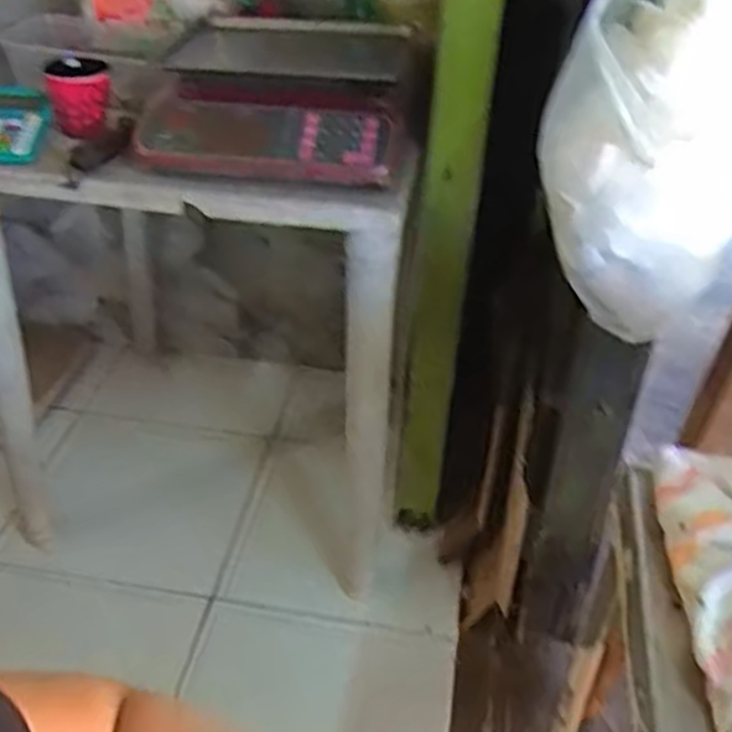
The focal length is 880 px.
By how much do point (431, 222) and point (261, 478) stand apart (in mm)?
683

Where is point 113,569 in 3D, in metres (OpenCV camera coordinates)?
(-0.403, 0.323, 1.407)

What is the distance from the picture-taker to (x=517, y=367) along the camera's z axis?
1.209 meters

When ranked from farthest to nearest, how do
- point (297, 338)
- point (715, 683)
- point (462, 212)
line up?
point (297, 338)
point (462, 212)
point (715, 683)

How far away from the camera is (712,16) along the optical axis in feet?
2.396

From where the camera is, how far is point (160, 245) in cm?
165.8

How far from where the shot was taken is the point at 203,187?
1.021 meters

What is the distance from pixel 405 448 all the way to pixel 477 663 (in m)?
0.344

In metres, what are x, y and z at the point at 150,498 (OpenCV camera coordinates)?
(-0.385, 0.236, 1.570)

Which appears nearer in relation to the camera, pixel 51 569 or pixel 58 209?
pixel 51 569

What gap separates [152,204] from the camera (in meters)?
1.033

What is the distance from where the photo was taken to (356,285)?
42.02 inches

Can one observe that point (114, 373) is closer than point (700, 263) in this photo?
No

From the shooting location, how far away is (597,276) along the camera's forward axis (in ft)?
2.731

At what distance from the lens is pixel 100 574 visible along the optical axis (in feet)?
4.613

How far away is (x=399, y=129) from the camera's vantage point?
109.5 centimetres

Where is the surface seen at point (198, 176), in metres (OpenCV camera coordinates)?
(-0.197, -0.223, 1.023)

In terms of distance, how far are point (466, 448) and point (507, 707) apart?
39.3 centimetres

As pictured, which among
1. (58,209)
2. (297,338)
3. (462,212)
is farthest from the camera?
(297,338)

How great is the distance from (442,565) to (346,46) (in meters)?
0.831

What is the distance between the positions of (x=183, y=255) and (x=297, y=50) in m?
0.573

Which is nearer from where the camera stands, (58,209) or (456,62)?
(456,62)

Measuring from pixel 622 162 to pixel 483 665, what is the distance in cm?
87.8
